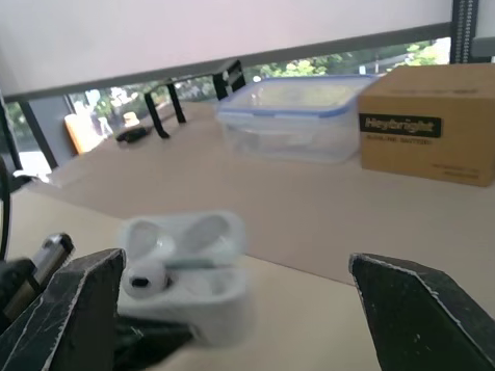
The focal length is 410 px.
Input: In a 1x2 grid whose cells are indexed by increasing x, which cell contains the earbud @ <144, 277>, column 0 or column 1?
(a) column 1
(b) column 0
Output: b
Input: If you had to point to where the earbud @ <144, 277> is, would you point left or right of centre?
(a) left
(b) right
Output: a
